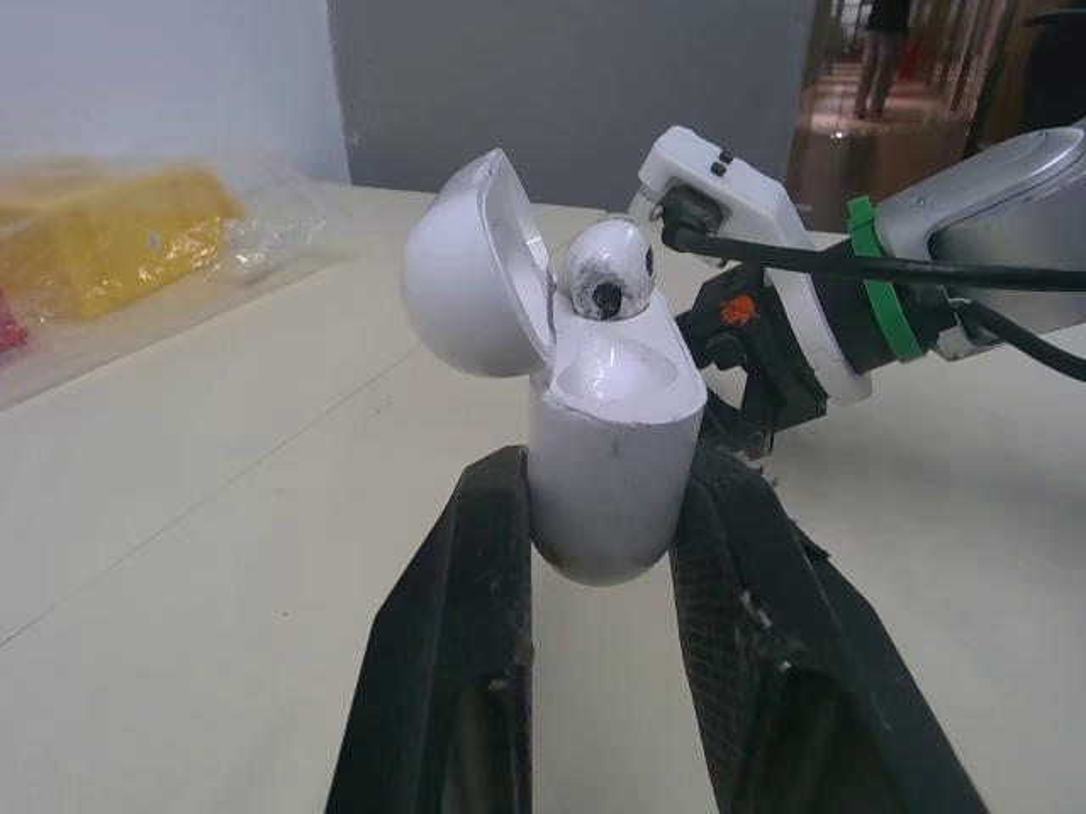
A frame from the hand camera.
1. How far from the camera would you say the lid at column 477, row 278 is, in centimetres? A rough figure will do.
around 7 centimetres
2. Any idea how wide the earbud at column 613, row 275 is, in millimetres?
around 11 millimetres
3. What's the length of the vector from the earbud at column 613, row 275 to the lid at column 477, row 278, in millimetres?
around 19 millimetres
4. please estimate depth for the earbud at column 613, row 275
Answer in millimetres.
around 80 millimetres
